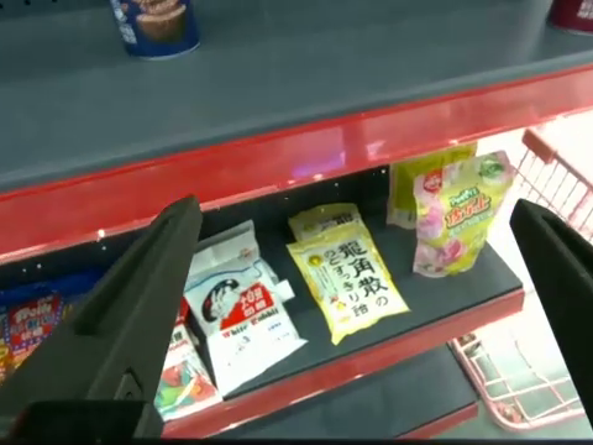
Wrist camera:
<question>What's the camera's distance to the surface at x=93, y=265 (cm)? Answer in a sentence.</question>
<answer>The camera is 67.8 centimeters from the surface at x=93, y=265.</answer>
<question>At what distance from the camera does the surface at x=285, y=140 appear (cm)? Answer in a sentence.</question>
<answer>The depth is 27.2 centimeters.</answer>
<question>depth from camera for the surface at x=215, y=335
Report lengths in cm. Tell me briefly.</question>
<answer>Close to 57.5 centimeters.</answer>
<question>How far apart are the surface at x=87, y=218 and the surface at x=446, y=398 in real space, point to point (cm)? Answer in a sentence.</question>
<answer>It comes to 87.9 centimeters.</answer>
